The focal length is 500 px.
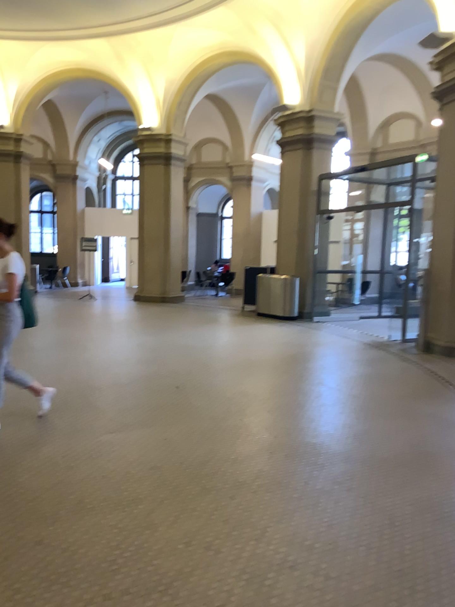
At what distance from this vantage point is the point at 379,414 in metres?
4.77

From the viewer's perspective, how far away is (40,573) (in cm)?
236

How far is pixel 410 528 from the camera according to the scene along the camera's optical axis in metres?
2.85

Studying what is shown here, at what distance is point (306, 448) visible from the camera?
3938 millimetres

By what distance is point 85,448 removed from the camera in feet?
12.5

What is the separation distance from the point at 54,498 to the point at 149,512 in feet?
2.02

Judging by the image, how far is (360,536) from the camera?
276cm

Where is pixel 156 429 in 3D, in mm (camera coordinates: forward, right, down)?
(4227, -593, 1117)

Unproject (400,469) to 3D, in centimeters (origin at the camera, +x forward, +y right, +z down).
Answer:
(363, 126, 125)

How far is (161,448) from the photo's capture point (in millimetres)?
3850

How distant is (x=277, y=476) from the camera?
343cm

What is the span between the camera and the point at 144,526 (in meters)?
2.78

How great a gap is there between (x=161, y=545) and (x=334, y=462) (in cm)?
158

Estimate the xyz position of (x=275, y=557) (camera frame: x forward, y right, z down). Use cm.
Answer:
(254, 24, 132)
